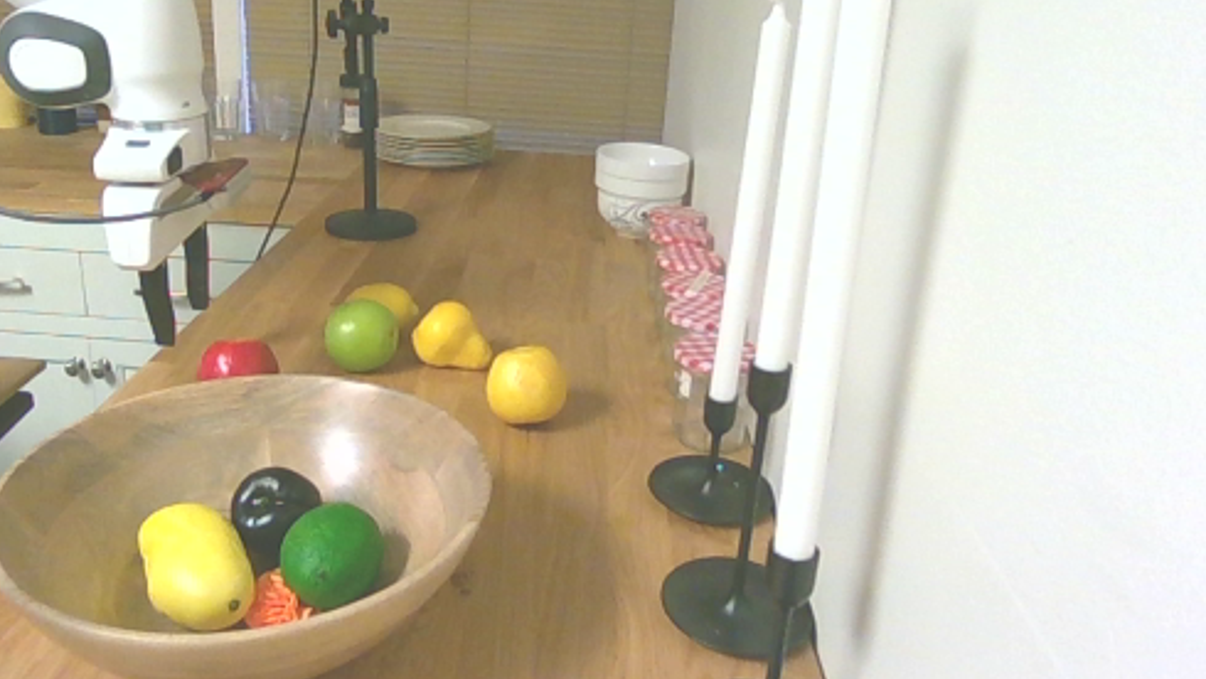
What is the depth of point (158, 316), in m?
0.926
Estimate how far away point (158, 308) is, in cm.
92.1
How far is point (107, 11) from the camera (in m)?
0.838
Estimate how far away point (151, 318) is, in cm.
92.8
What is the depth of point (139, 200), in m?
0.842
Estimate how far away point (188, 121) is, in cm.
88.4
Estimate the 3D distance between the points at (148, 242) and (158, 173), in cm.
6.2
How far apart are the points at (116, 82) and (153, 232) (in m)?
0.138
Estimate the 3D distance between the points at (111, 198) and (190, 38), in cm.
16.0
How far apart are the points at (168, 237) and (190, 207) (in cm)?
6.0
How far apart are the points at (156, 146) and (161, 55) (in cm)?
8.0
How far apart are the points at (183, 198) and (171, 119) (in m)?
0.089
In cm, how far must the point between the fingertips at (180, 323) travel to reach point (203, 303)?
4.1
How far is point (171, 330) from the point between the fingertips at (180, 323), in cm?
5.3
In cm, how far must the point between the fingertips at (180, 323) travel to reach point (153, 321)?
5.8
